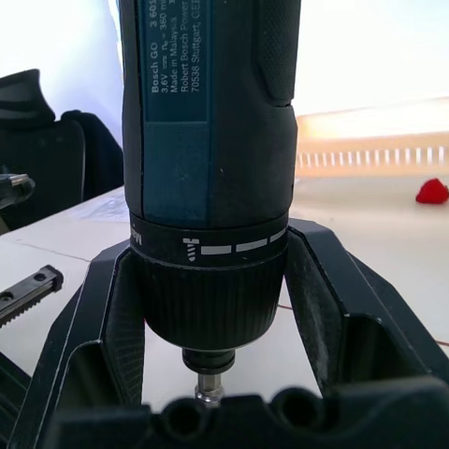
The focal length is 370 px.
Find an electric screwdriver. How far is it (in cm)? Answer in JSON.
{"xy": [210, 128], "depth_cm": 6.7}
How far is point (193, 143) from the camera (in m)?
0.068
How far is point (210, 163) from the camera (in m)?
0.068
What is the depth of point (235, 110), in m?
0.066
